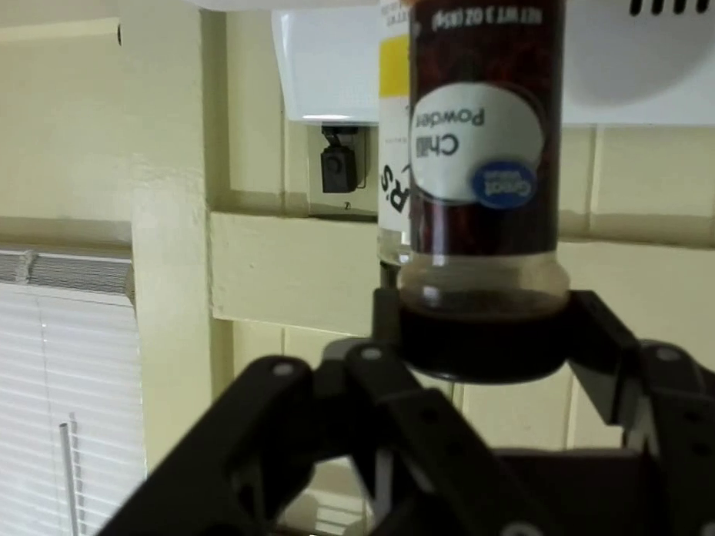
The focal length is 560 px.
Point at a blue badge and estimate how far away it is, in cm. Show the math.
Location: (504, 180)
Endpoints: (472, 184), (536, 184)
Size in pixels = 536 - 472 = 64 px
Actual size ~ 1.7 cm
Depth = focal length * actual size / size in pixels = 560 * 1.7 / 64 = 14.9 cm
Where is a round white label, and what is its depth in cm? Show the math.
Location: (473, 121)
Endpoints: (410, 143), (543, 143)
Size in pixels = 543 - 410 = 133 px
Actual size ~ 3.6 cm
Depth = focal length * actual size / size in pixels = 560 * 3.6 / 133 = 15.2 cm
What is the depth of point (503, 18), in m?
0.142
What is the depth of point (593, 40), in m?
0.322
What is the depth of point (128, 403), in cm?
71.0
